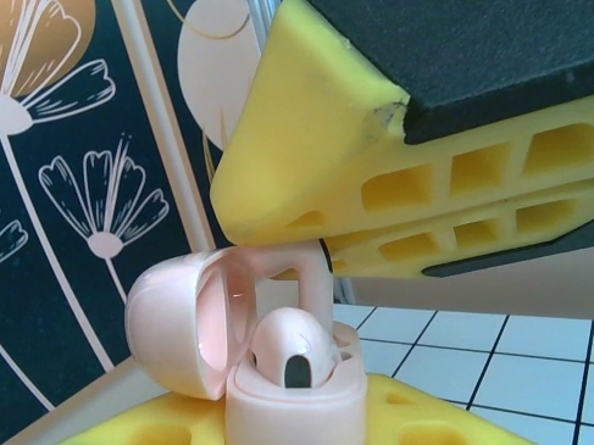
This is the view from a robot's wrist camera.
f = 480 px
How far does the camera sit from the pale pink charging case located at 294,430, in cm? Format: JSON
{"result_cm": 6.0}

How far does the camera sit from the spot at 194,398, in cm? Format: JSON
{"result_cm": 7.5}

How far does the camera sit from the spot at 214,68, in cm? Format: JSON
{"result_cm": 70.1}

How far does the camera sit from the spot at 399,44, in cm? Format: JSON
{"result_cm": 6.4}

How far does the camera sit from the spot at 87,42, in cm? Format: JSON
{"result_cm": 54.3}

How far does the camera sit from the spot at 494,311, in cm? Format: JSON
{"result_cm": 73.5}

